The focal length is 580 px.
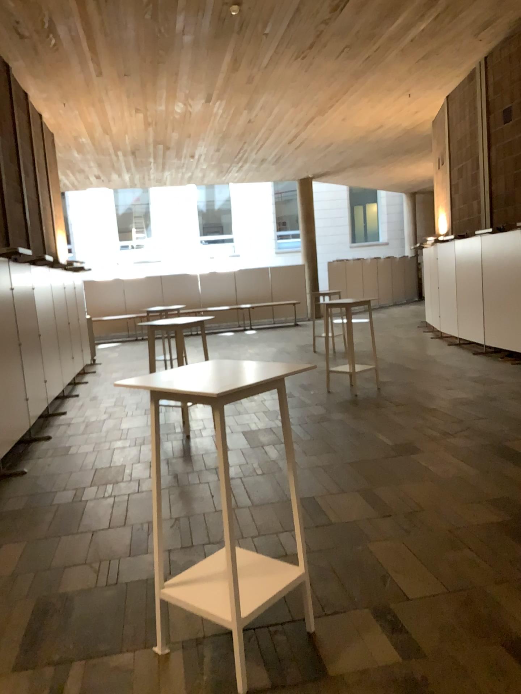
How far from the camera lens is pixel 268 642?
2.47 meters

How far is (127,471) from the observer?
15.7 feet

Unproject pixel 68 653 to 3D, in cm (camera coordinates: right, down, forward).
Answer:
(-83, 136, 252)

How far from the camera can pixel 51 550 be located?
352 cm

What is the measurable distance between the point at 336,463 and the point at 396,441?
2.21 feet

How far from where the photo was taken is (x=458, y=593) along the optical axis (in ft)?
8.96

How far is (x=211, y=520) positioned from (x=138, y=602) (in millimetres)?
948

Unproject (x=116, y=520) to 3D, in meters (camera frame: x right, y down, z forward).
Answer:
(-0.95, 1.21, 3.88)

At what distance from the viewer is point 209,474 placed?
4.68 m

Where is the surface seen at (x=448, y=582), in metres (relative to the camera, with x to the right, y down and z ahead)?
(0.91, 1.18, 2.82)

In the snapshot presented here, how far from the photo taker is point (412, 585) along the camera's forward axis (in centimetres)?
283

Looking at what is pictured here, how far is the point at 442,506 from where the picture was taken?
145 inches

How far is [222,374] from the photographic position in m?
2.24

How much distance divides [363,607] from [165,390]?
1436 mm

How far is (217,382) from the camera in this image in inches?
84.9

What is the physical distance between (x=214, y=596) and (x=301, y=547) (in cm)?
66
